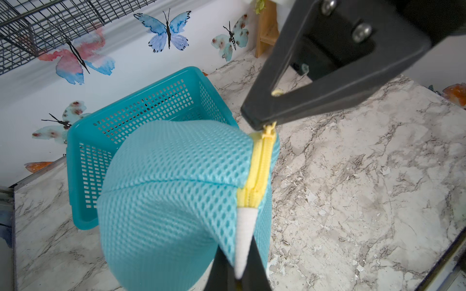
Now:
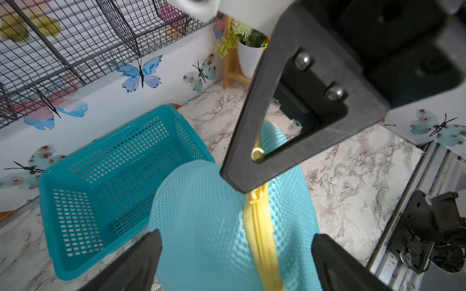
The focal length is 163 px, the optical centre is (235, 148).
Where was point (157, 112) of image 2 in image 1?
[182, 74]
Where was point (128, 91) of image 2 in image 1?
[154, 51]
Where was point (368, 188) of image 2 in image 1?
[435, 185]
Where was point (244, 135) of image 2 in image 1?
moved
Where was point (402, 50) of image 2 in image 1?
moved
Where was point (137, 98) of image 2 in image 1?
[164, 60]
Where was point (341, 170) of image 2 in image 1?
[396, 159]
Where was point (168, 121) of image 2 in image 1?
[192, 85]
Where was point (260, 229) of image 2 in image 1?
moved
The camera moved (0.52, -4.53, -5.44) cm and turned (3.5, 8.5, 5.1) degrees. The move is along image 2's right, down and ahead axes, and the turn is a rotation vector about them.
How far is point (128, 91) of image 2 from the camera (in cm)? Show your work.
Match in image 1: (154, 51)
Lens distortion: small, but non-square pixels can throw off triangulation
Depth ≈ 48.5 cm
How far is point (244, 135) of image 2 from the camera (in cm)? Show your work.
Match in image 1: it moved, so can't triangulate
Depth ≈ 7.6 cm
